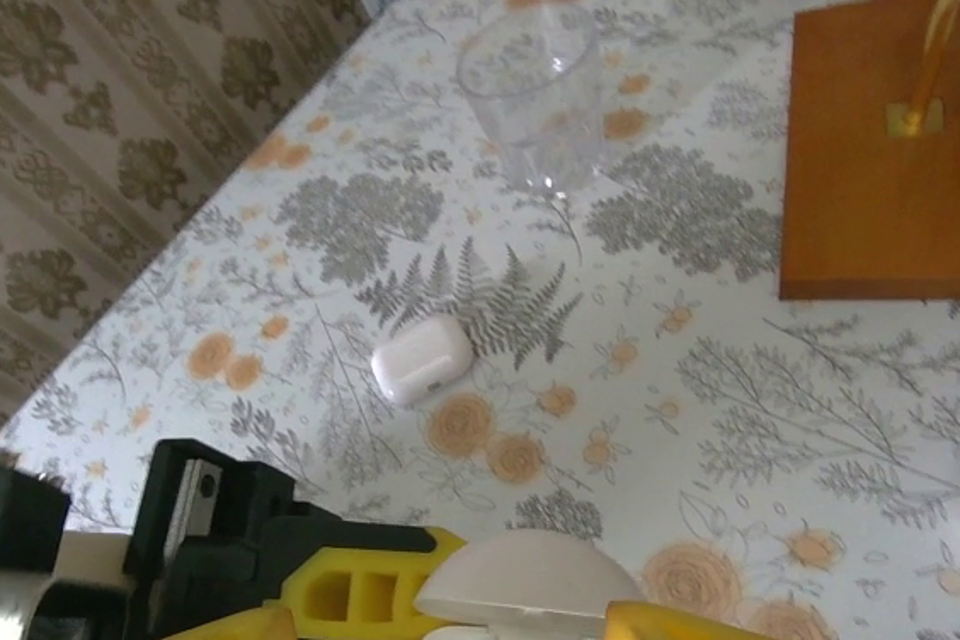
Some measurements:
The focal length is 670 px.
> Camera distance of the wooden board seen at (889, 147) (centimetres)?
About 34.5 centimetres.
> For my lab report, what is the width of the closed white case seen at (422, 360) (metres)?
Around 0.060 metres across.
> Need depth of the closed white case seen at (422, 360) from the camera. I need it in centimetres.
Its depth is about 38.5 centimetres.
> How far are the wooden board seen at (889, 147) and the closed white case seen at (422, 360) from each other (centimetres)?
Roughly 27.3 centimetres in a straight line.
